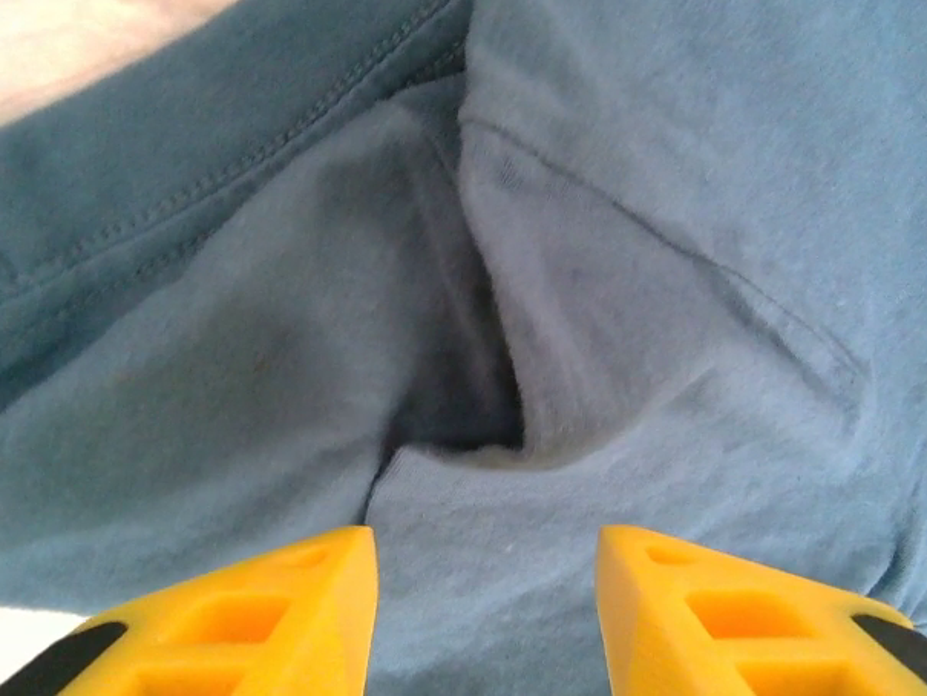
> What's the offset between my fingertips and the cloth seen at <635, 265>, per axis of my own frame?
2.9 cm right, then 3.2 cm up, then 4.2 cm forward
